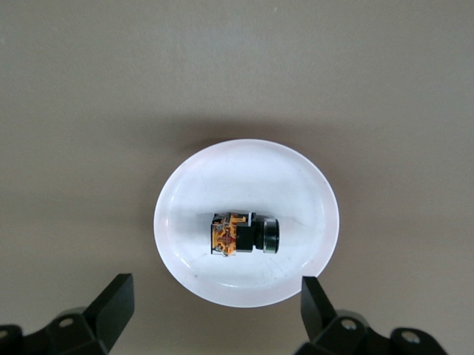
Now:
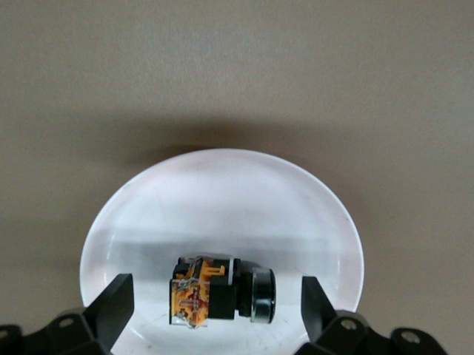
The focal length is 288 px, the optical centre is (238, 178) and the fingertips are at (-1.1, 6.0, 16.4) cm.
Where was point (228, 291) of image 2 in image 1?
[248, 230]
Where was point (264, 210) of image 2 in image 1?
[270, 179]
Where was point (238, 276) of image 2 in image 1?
[254, 221]
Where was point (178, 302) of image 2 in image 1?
[216, 239]
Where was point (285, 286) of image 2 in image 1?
[287, 233]
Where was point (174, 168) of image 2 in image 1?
[210, 153]
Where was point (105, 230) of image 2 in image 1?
[167, 195]
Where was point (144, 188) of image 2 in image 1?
[191, 167]
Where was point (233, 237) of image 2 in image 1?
[250, 198]
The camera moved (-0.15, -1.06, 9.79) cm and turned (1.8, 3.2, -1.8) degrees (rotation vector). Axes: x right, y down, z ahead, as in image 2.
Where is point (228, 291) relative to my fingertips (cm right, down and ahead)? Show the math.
In image 1: (248, 230)
Lens distortion: small
With the camera's turn undone = (248, 230) rotated by (-1.8, -3.2, 1.8) degrees = (230, 239)
Disparity in y = 239 - 291 = -52 px
Pixels from centre = 239 - 178 = 61 px
Depth = (focal length × move down - pixels from centre × move ahead) / disparity = (288 × (-1.06) - 61 × 9.79) / (-52) = (-305.28 - 597.19) / (-52) = -902.47 / (-52) = 17.4 cm
Right of the camera = (x - centre x) × depth / focal length = (228 - 238) × 17.4 / 288 = -0.6 cm
Down from the camera = (y - centre y) × depth / focal length = (291 - 178) × 17.4 / 288 = 6.8 cm
From the fingertips = (right, down, depth) - fingertips = (-0.6, 6.8, 17.4) - (-1.1, 6.0, 16.4) = (0.5, 0.8, 1.0) cm
Between the fingers? maybe
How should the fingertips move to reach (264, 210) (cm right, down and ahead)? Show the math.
In image 1: (270, 179)
Lens distortion: small
With the camera's turn undone = (270, 179) rotated by (-1.8, -3.2, 1.8) degrees = (254, 189)
Disparity in y = 189 - 210 = -21 px
Pixels from centre = 189 - 178 = 11 px
Depth = (focal length × move down - pixels from centre × move ahead) / disparity = (288 × (-1.06) - 11 × 9.79) / (-21) = (-305.28 - 107.69) / (-21) = -412.97 / (-21) = 19.7 cm
Right of the camera = (x - centre x) × depth / focal length = (264 - 238) × 19.7 / 288 = 1.8 cm
Down from the camera = (y - centre y) × depth / focal length = (210 - 178) × 19.7 / 288 = 2.2 cm
From the fingertips = (right, down, depth) - fingertips = (1.8, 2.2, 19.7) - (-1.1, 6.0, 16.4) = (2.9, -3.8, 3.3) cm
Between the fingers? no
